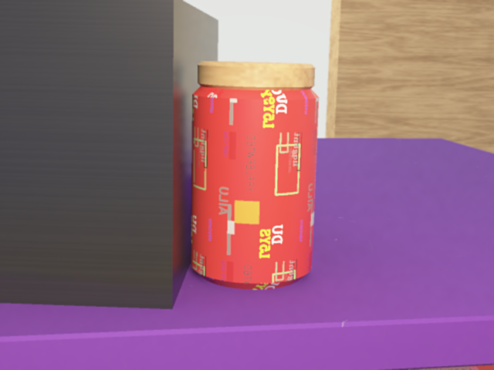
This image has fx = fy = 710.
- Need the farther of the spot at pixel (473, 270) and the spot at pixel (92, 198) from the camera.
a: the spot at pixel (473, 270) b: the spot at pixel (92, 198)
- a
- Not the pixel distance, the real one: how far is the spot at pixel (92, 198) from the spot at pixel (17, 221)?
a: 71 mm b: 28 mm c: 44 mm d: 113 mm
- c
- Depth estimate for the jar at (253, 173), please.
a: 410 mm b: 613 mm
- a
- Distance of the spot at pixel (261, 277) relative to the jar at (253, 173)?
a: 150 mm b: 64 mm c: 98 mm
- b
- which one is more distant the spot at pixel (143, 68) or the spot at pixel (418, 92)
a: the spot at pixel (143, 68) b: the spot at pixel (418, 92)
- b
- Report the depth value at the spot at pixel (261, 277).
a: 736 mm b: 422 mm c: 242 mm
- b
